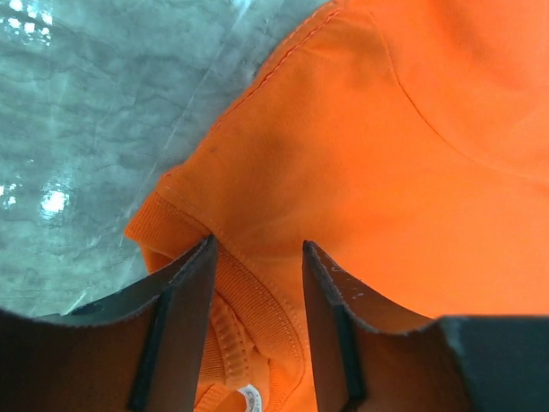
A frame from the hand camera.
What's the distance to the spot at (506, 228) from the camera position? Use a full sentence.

The image puts the spot at (506, 228) at a depth of 21.9 cm.

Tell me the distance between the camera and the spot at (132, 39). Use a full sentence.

The distance between the lens and the spot at (132, 39) is 11.5 cm.

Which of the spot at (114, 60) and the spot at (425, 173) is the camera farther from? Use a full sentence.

Looking at the spot at (114, 60) and the spot at (425, 173), the one further back is the spot at (425, 173).

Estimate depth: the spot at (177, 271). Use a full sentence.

The camera is separated from the spot at (177, 271) by 10.4 cm.

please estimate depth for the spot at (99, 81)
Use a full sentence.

From where the picture was taken, the spot at (99, 81) is about 11.6 cm away.

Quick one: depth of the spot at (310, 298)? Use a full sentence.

Measured from the camera, the spot at (310, 298) is 12.0 cm away.

